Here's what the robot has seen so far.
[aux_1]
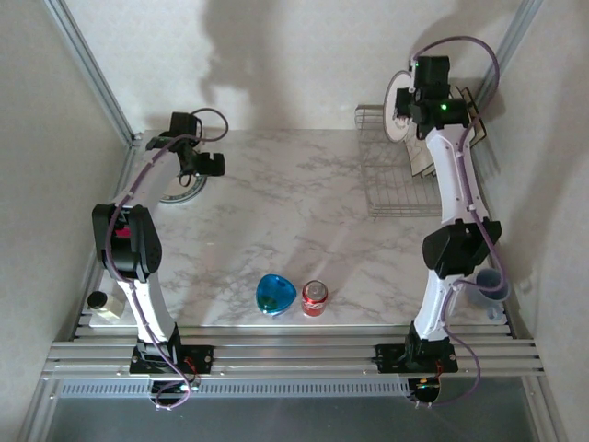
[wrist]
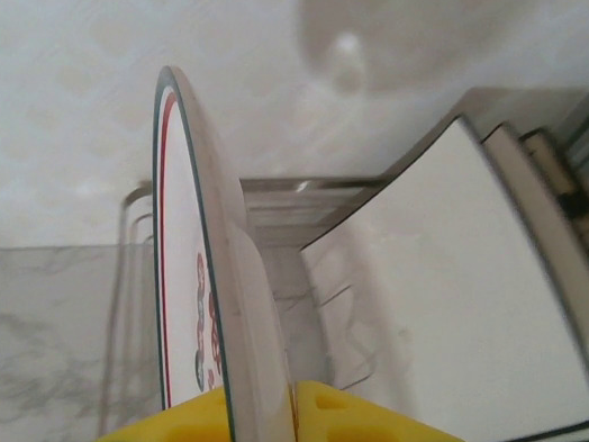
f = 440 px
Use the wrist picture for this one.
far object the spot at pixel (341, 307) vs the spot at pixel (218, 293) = the spot at pixel (341, 307)
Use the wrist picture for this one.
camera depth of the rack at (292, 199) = 17 inches
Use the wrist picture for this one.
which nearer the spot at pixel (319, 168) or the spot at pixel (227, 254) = the spot at pixel (227, 254)
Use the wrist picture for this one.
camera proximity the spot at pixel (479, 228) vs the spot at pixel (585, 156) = the spot at pixel (479, 228)
